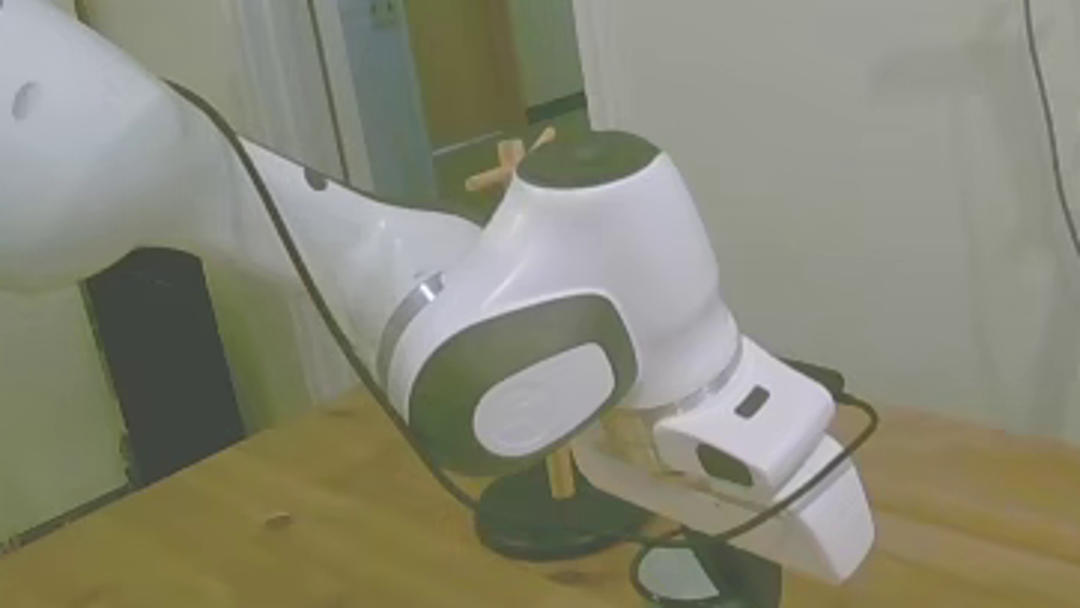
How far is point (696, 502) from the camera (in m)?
0.661
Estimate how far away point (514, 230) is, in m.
0.546
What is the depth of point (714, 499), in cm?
64.6
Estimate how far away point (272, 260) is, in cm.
58.3
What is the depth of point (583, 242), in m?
0.542
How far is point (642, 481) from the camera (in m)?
0.688
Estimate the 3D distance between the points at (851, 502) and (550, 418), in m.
0.171
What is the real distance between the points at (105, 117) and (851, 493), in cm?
39.4
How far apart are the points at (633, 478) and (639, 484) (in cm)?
0.5
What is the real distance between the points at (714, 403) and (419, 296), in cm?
15.9
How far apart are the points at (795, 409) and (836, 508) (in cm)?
5.5
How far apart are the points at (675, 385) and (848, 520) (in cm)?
11.5
